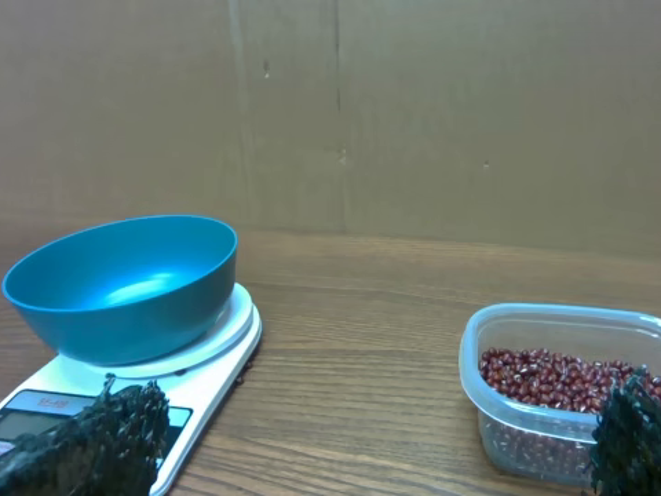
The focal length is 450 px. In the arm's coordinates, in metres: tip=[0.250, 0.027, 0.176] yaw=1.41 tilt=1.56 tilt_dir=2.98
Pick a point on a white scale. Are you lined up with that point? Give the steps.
White scale: pixel (194, 374)
Going straight down, the gripper lands: below the picture
Gap right in the picture ~ -0.149 m
Gap up in the picture ~ 0.199 m
Picture right, in the arm's axes = (cos(yaw), sin(yaw)) = (cos(1.41), sin(1.41)) = (0.160, 0.987)
Picture up, in the arm's axes = (-sin(yaw), cos(yaw)) = (-0.987, 0.160)
Move = gap right * picture right + gap up * picture up = -0.149 * (0.160, 0.987) + 0.199 * (-0.987, 0.160) = (-0.220, -0.115) m
New position = tip + move = (0.250, 0.027) + (-0.220, -0.115) = (0.030, -0.088) m
Length of the move = sqrt((-0.220)**2 + (-0.115)**2) = 0.248 m
Lined up (within 0.02 m)? 0.248 >= 0.02, so no
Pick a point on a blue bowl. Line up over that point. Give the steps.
Blue bowl: pixel (119, 291)
Going straight down, the gripper lands: below the picture
Gap right in the picture ~ -0.250 m
Gap up in the picture ~ 0.284 m
Picture right, in the arm's axes = (cos(yaw), sin(yaw)) = (cos(1.41), sin(1.41)) = (0.160, 0.987)
Picture up, in the arm's axes = (-sin(yaw), cos(yaw)) = (-0.987, 0.160)
Move = gap right * picture right + gap up * picture up = -0.250 * (0.160, 0.987) + 0.284 * (-0.987, 0.160) = (-0.320, -0.201) m
New position = tip + move = (0.250, 0.027) + (-0.320, -0.201) = (-0.070, -0.174) m
Length of the move = sqrt((-0.320)**2 + (-0.201)**2) = 0.378 m
Lined up already (within 0.02 m)? 0.378 >= 0.02, so no
